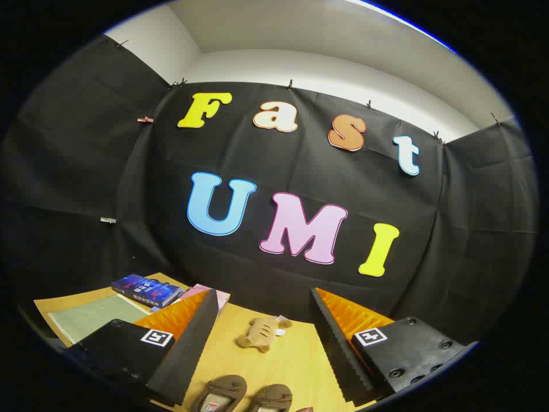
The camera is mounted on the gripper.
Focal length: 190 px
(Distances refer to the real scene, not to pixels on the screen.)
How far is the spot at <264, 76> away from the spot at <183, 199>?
about 1029 mm

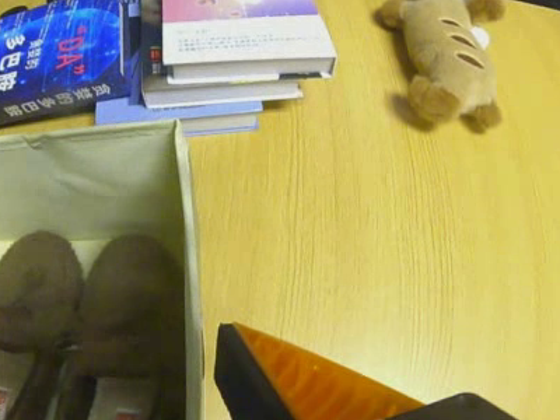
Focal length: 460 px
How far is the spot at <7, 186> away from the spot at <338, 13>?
about 491 mm

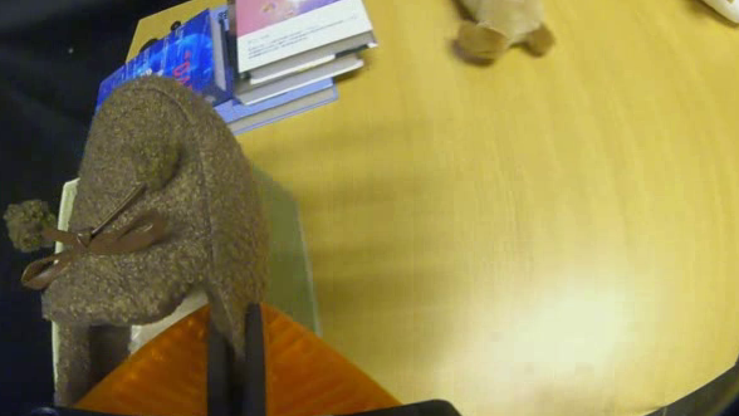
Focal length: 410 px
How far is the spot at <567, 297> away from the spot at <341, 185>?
about 278 mm

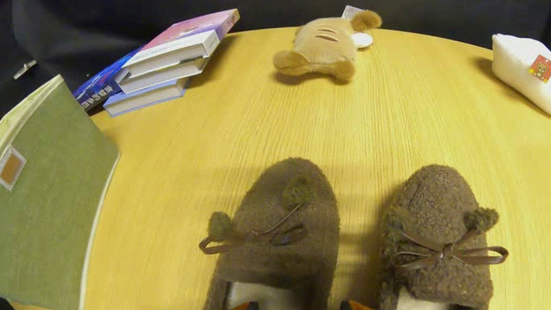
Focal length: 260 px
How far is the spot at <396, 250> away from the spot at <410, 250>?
about 9 mm

